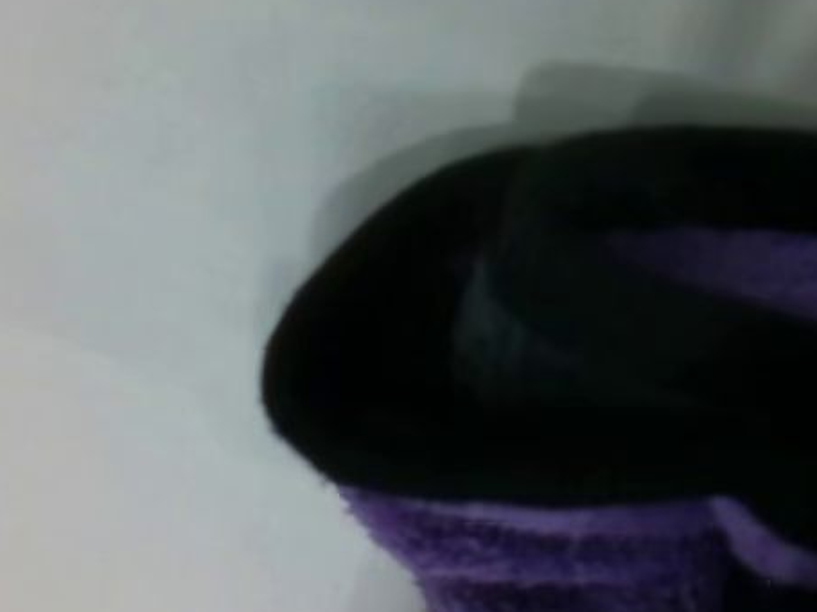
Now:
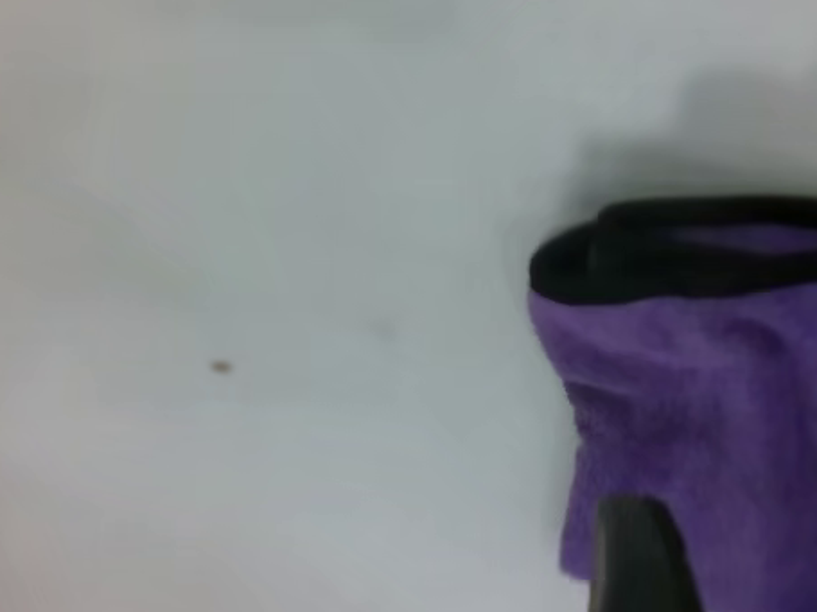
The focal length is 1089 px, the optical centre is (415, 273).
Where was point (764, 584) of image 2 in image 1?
out of view
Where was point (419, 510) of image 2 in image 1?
out of view
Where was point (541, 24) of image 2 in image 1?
out of view
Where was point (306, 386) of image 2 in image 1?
out of view
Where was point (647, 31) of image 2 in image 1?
out of view
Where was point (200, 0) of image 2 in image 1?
out of view
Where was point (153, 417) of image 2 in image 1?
out of view
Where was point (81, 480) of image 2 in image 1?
out of view
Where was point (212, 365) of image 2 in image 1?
out of view
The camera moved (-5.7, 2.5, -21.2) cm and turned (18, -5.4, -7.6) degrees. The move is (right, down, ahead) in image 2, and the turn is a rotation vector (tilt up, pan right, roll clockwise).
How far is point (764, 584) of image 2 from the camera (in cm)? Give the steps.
Match in image 1: out of view, so can't triangulate
Estimated depth: about 31.7 cm
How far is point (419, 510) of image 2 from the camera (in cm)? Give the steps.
Match in image 1: out of view, so can't triangulate
Estimated depth: about 34.9 cm
